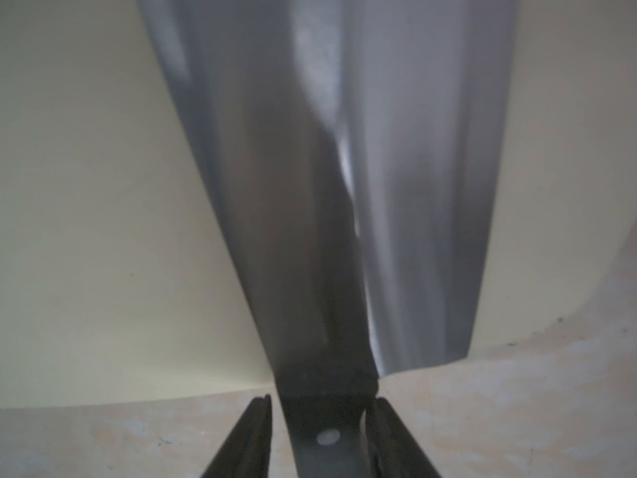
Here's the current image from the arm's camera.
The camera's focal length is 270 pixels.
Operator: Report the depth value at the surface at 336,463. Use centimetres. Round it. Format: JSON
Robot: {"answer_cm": 9}
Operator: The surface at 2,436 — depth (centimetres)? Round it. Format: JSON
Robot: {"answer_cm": 13}
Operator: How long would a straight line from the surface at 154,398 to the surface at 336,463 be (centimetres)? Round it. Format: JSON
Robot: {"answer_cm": 8}
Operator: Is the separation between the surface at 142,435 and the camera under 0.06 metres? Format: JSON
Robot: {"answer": false}
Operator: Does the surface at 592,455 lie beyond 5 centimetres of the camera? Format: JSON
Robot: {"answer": true}
